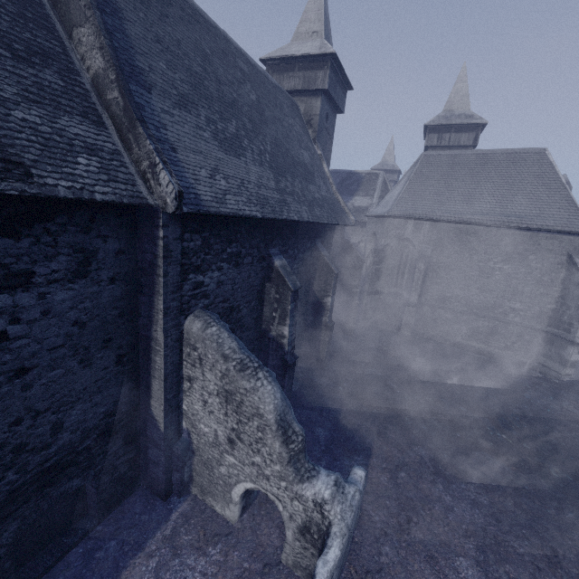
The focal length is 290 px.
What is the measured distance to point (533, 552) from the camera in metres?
6.79

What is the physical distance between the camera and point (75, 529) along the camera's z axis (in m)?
6.16

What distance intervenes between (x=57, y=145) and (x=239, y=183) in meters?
4.01

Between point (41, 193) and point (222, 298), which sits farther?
point (222, 298)

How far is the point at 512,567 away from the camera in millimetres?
6426

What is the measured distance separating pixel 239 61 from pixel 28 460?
13.3 m

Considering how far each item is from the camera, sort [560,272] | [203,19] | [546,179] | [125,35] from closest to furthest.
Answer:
[125,35]
[203,19]
[560,272]
[546,179]

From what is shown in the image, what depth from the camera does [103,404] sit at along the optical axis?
231 inches

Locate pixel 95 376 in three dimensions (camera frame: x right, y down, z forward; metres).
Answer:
(-3.73, 1.68, 5.57)

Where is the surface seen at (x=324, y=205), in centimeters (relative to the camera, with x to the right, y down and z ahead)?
(163, -391, 1352)

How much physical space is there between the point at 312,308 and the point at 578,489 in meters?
10.4

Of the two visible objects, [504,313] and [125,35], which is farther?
[504,313]

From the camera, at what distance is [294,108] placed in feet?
51.2

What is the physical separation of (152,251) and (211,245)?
4.71 ft

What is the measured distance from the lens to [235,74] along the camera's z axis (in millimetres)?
10281

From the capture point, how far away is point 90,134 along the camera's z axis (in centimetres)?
490

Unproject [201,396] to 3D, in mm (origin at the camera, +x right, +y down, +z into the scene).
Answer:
(-2000, 2430, 6562)

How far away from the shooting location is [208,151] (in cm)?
718

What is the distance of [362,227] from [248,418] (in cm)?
2197

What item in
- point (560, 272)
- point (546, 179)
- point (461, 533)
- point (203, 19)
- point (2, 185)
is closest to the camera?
point (2, 185)

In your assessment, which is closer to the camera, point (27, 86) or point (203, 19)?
point (27, 86)

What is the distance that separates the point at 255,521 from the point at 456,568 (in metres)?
4.50

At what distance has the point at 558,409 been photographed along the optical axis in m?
12.7
